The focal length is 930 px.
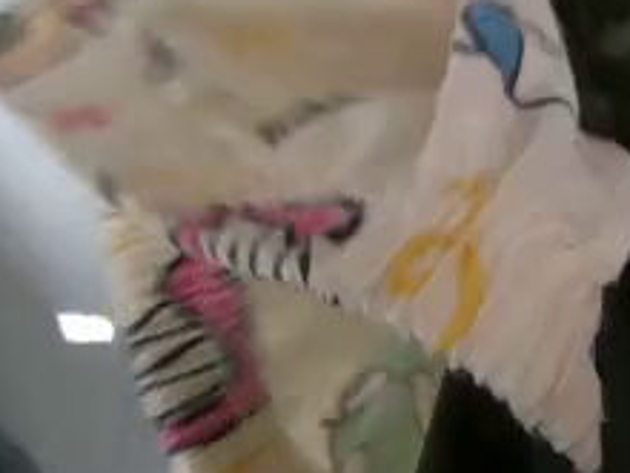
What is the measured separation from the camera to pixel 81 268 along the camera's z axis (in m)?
0.577

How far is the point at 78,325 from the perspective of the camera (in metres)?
0.581

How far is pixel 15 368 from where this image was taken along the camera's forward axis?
581 mm

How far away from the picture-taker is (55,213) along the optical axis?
570mm
